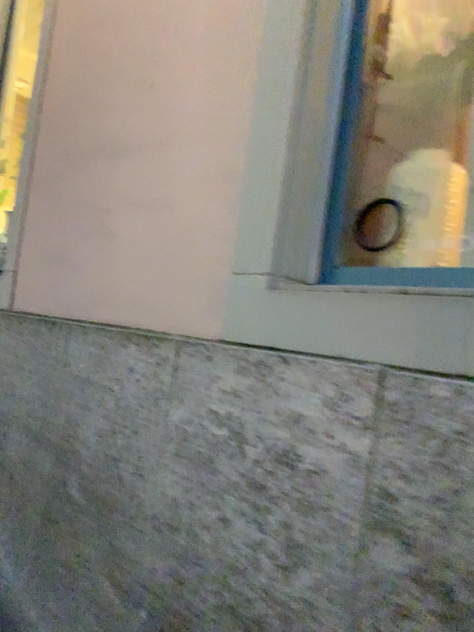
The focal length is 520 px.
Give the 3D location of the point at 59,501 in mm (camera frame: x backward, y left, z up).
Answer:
(-1708, 579, -629)

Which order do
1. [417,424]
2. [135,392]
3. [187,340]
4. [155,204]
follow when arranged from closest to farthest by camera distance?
[417,424]
[187,340]
[135,392]
[155,204]

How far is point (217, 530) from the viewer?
1215mm

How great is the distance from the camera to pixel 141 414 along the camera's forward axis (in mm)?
1478

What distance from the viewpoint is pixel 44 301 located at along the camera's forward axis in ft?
6.73

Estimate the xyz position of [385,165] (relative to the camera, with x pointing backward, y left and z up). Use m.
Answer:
(-1.35, -0.39, 0.37)

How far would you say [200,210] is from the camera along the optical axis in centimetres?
146

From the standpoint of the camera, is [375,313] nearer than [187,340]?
Yes

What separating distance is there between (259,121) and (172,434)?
2.77 ft

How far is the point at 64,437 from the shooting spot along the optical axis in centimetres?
175

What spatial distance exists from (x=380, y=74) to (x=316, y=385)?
2.84ft

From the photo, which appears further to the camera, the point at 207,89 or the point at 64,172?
the point at 64,172

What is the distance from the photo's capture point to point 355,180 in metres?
1.36

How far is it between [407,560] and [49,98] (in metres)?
2.21

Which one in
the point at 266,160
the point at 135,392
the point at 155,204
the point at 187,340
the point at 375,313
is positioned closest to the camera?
the point at 375,313

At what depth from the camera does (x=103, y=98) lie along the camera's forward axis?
1930 mm

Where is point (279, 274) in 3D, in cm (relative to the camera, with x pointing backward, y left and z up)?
(-126, -10, 8)

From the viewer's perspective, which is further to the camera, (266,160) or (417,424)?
(266,160)

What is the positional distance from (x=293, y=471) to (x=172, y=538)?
16.8 inches

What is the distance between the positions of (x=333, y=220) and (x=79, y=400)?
100cm

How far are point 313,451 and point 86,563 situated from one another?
35.3 inches

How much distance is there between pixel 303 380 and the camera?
3.65 ft

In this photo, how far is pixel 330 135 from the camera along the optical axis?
135cm
